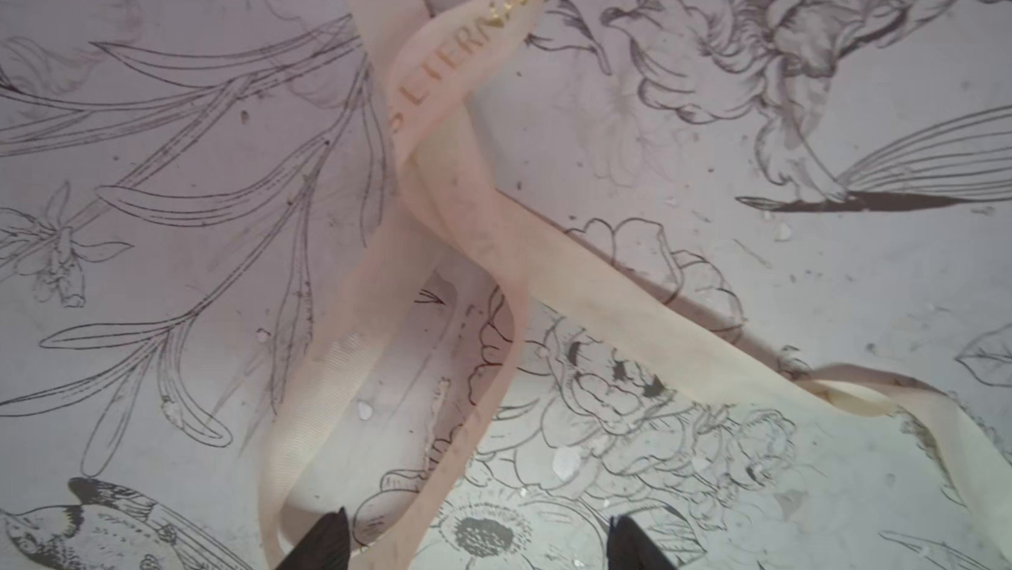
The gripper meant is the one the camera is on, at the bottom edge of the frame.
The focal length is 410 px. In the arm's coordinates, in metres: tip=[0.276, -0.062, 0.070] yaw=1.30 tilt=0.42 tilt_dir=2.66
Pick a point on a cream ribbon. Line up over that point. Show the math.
Cream ribbon: pixel (435, 58)
Where the gripper would land: (456, 437)
Offset right in the picture ≈ -0.007 m
Offset up in the picture ≈ 0.129 m
Picture right, in the arm's axes = (cos(yaw), sin(yaw)) = (cos(1.30), sin(1.30)) = (0.267, 0.964)
Picture up, in the arm's axes = (-sin(yaw), cos(yaw)) = (-0.964, 0.267)
Move = offset right × picture right + offset up × picture up = -0.007 × (0.267, 0.964) + 0.129 × (-0.964, 0.267) = (-0.126, 0.028) m
Target = tip + move = (0.276, -0.062) + (-0.126, 0.028) = (0.150, -0.034) m
Length of the move = √((-0.126)² + 0.028²) = 0.129 m
Lined up before moving (within 0.02 m)? 0.129 ≥ 0.02, so no
